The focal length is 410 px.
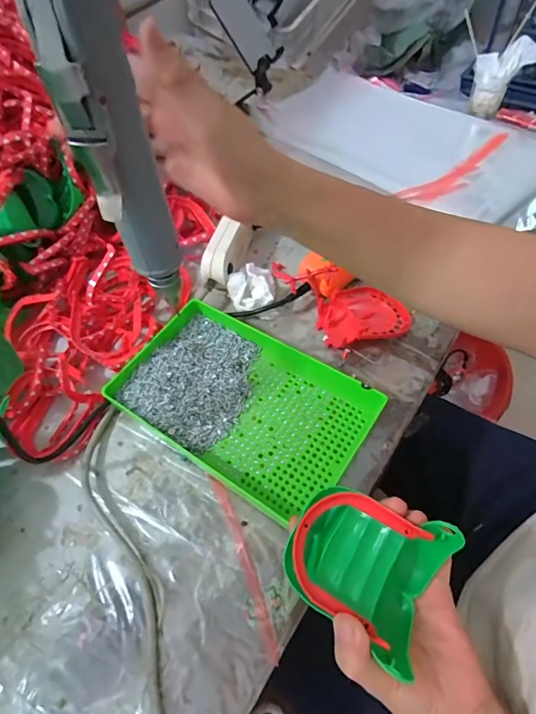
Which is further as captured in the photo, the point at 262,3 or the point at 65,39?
the point at 262,3

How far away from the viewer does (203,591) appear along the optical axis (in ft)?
1.109

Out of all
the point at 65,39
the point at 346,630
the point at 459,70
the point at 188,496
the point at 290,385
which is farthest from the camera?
the point at 459,70

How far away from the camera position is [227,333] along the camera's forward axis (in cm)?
45.7

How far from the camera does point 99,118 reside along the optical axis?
0.176 metres

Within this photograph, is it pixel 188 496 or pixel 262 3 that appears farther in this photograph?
pixel 262 3

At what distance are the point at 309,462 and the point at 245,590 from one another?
0.117m

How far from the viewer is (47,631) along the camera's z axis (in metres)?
0.328

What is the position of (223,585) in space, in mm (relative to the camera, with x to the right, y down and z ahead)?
(-37, 190, 339)

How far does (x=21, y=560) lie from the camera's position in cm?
36.0

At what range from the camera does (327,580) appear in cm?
28.0

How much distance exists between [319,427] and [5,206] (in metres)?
0.427

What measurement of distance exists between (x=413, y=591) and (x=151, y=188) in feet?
1.037

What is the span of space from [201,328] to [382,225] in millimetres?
243

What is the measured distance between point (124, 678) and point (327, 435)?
0.249m

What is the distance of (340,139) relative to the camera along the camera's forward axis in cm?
65.2

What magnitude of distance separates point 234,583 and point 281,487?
0.086m

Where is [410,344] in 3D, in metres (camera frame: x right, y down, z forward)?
(0.156, -0.014, 0.447)

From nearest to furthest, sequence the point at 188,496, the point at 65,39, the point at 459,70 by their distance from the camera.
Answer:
the point at 65,39 → the point at 188,496 → the point at 459,70

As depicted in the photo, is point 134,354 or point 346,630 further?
point 134,354

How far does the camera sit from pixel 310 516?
286 mm

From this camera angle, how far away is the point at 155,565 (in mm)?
351

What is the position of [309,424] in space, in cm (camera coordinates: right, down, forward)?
(4.0, 6.5, 39.6)
